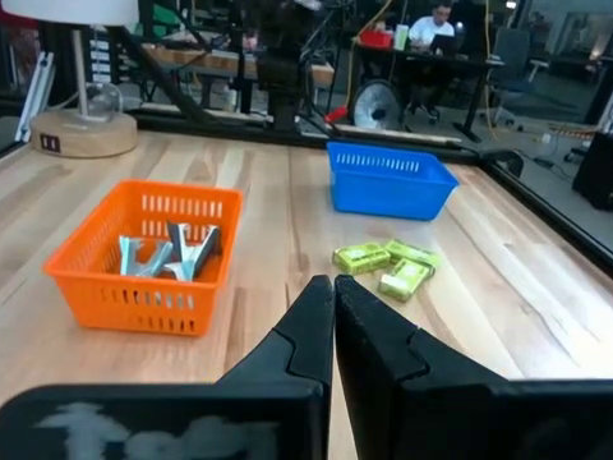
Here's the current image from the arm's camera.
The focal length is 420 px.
<question>What is the depth value of the point at x=304, y=359, in metres?</question>
<answer>0.06 metres</answer>
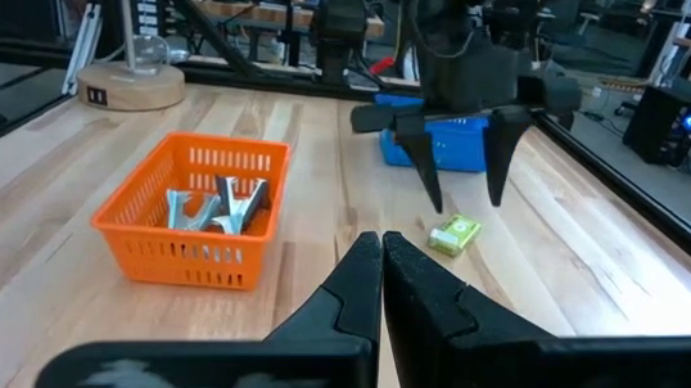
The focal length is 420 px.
<question>What is the depth value of the point at x=529, y=111, in metres?</question>
<answer>0.33 metres</answer>
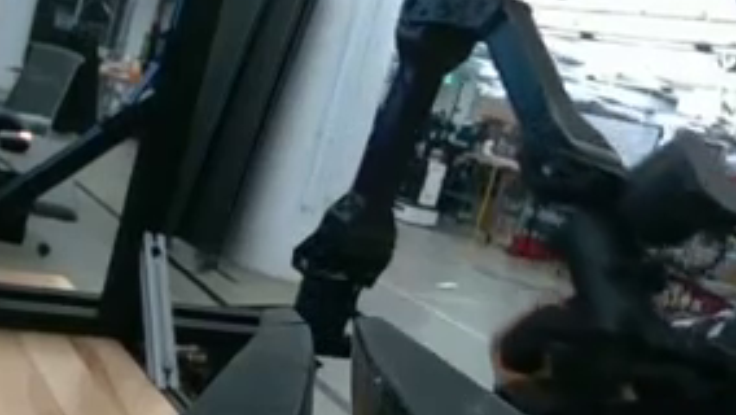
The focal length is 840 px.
<question>What is the depth value of the point at x=623, y=92, in metres?</question>
<answer>4.45 metres</answer>
